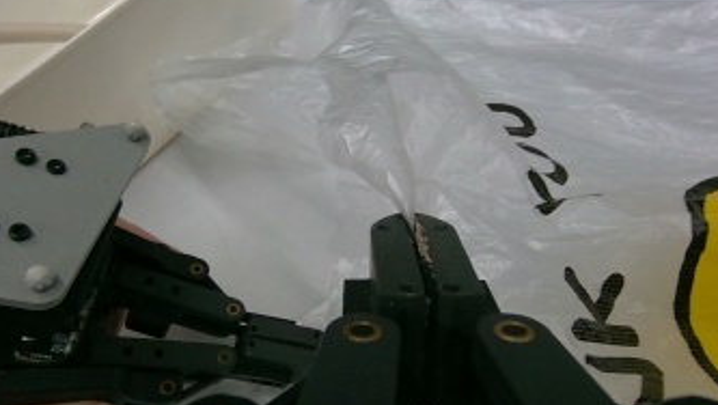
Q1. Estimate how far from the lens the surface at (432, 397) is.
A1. Approximately 0.076 meters.

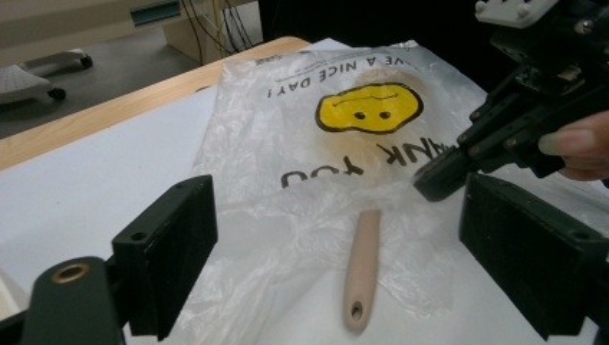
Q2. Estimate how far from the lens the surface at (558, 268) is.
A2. Approximately 0.066 meters.

